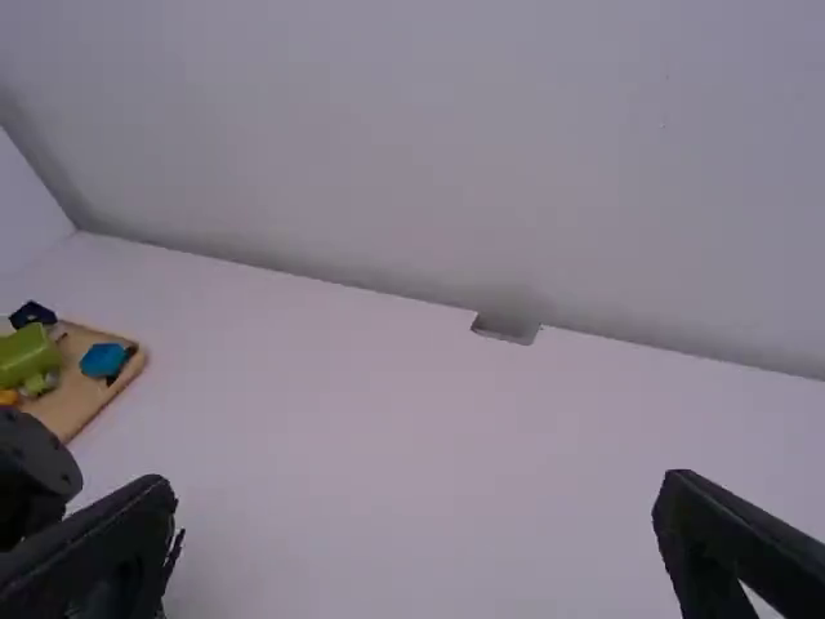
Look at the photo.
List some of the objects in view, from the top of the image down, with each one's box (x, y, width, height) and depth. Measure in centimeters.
green toy block: [0, 322, 62, 67], 54.4 cm
blue toy block: [80, 343, 49, 35], 53.6 cm

